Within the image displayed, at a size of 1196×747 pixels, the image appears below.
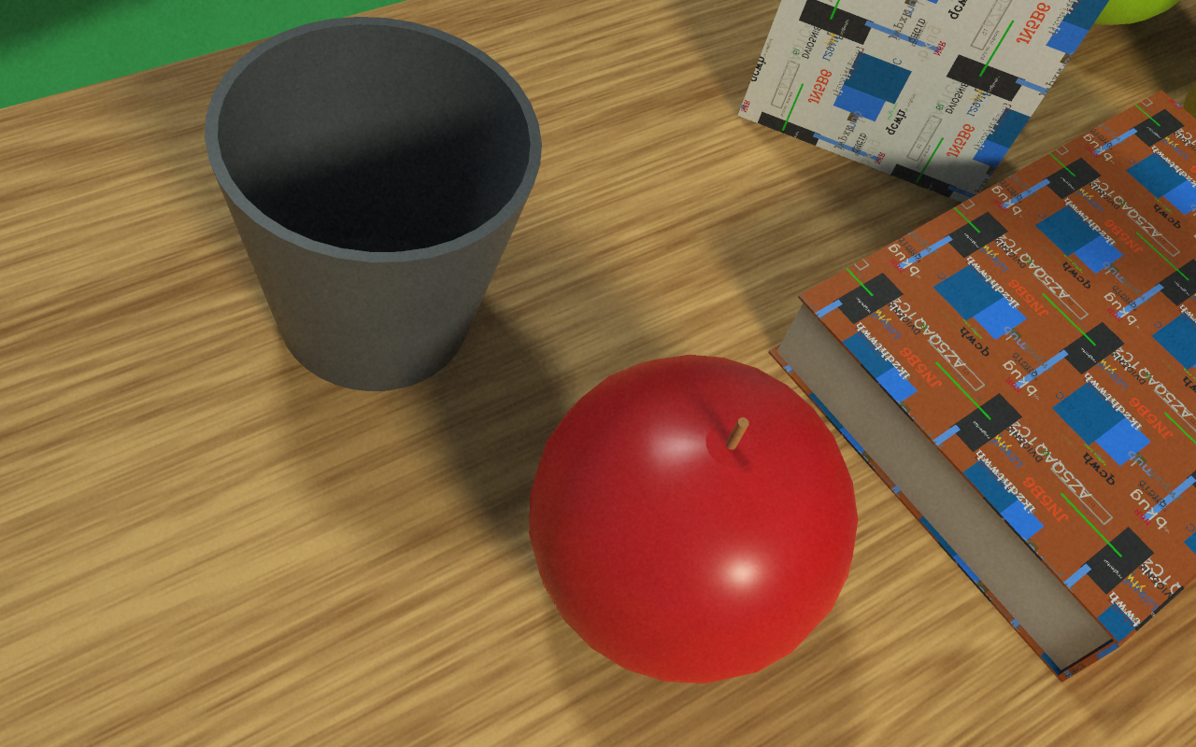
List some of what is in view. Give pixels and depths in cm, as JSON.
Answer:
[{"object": "book", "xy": [1035, 381], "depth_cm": 34.4}]

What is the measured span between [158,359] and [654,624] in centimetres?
16.9

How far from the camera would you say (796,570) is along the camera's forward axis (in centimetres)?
25.9

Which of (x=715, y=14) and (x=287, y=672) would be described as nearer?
(x=287, y=672)

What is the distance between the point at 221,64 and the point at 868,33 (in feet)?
0.717

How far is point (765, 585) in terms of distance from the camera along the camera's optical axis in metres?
0.257

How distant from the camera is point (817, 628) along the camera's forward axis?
0.323 meters

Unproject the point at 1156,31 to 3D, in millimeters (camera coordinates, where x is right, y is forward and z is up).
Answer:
(241, 500, 148)

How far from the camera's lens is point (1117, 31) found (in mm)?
495

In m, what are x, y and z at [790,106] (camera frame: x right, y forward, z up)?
(0.069, 0.415, 0.096)

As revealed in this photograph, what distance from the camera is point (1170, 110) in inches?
16.64

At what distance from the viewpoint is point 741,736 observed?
0.303 m

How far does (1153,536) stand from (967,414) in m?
0.060

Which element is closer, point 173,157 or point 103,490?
point 103,490

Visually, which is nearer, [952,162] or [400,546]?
[400,546]

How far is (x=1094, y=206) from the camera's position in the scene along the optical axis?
388 millimetres

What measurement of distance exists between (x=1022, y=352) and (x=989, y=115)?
9.0cm

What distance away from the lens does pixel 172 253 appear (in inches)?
13.89
